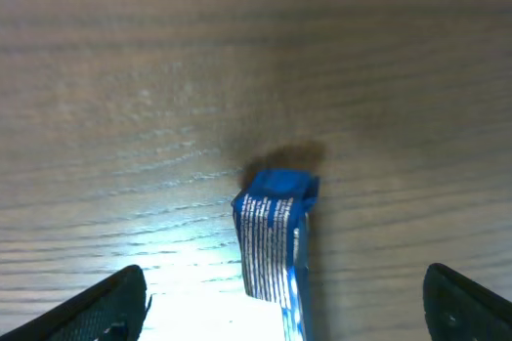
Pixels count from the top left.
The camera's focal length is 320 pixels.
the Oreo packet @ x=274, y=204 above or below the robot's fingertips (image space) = above
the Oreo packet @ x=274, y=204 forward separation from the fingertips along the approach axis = 2.7 cm
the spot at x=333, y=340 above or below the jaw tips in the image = below
